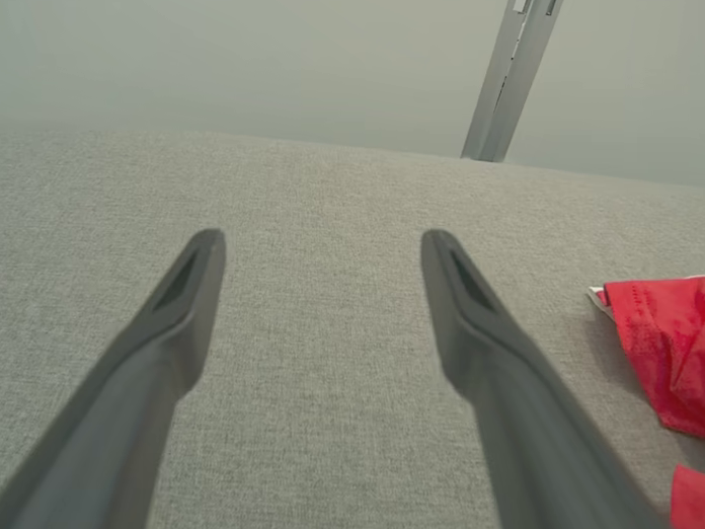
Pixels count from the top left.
<question>Is pixel (425,133) nearer to the camera than pixel (265,360), or the other way round?</question>
<answer>pixel (265,360)</answer>
<question>pixel (671,466) further than 10 centimeters from cam
(Y/N)</question>
<answer>Y</answer>
<question>How far is pixel (425,133) away from pixel (567,35)?</question>
<answer>~23.3 centimeters</answer>
